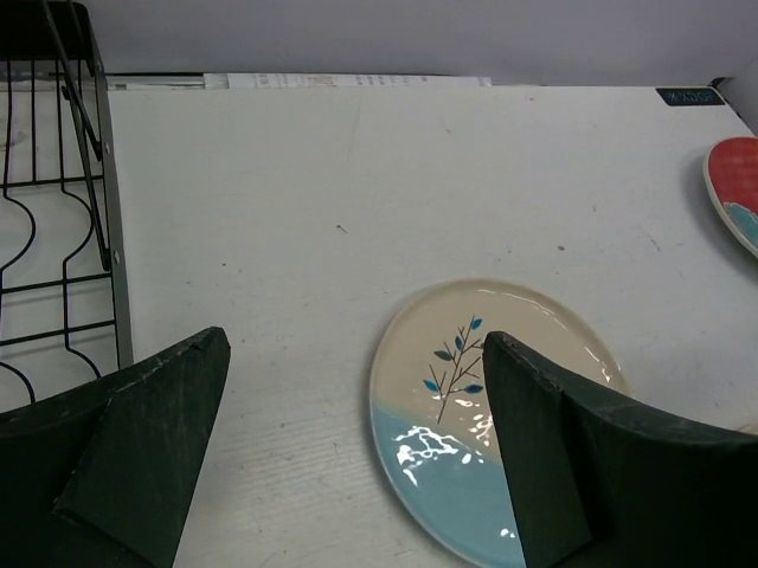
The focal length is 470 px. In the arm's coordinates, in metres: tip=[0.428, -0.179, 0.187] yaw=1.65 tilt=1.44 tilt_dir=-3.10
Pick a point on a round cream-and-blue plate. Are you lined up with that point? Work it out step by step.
Round cream-and-blue plate: at (435, 438)
Where the gripper would land if it went straight down: (296, 454)
Error right in the picture ≈ 0.090 m
Error up in the picture ≈ 0.013 m
Picture right, in the arm's axes = (cos(yaw), sin(yaw)) = (cos(1.65), sin(1.65)) = (-0.079, 0.997)
Picture up, in the arm's axes = (-sin(yaw), cos(yaw)) = (-0.997, -0.079)
Move = error right * picture right + error up * picture up = 0.090 * (-0.079, 0.997) + 0.013 * (-0.997, -0.079) = (-0.020, 0.089) m
Goal = tip + move = (0.428, -0.179) + (-0.020, 0.089) = (0.408, -0.090) m
Length of the move = sqrt((-0.020)^2 + 0.089^2) = 0.091 m
Lined up (within 0.02 m)? 0.091 >= 0.02, so no
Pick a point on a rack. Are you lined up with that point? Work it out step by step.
Rack: at (59, 198)
Where the gripper would land if it went straight down: (296, 454)
Error right in the picture ≈ -0.188 m
Error up in the picture ≈ 0.167 m
Picture right, in the arm's axes = (cos(yaw), sin(yaw)) = (cos(1.65), sin(1.65)) = (-0.079, 0.997)
Picture up, in the arm's axes = (-sin(yaw), cos(yaw)) = (-0.997, -0.079)
Move = error right * picture right + error up * picture up = -0.188 * (-0.079, 0.997) + 0.167 * (-0.997, -0.079) = (-0.152, -0.201) m
Goal = tip + move = (0.428, -0.179) + (-0.152, -0.201) = (0.276, -0.380) m
Length of the move = sqrt((-0.152)^2 + (-0.201)^2) = 0.252 m
Lined up (within 0.02 m)? 0.252 >= 0.02, so no
